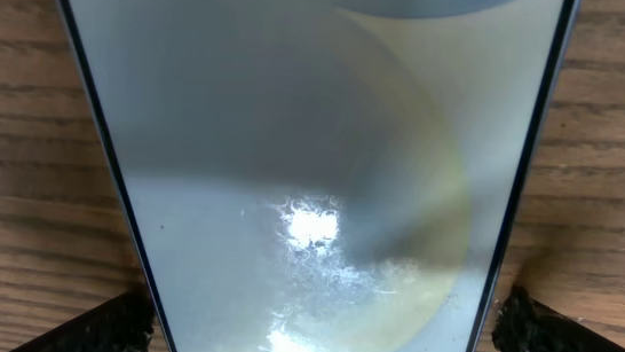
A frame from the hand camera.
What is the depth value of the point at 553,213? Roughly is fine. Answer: Approx. 8 centimetres.
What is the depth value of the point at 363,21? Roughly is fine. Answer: Approx. 6 centimetres.
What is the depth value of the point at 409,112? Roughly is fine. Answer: Approx. 7 centimetres.
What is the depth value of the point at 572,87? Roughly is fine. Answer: Approx. 6 centimetres.
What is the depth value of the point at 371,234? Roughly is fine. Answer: Approx. 8 centimetres.
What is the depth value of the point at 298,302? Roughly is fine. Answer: Approx. 9 centimetres.
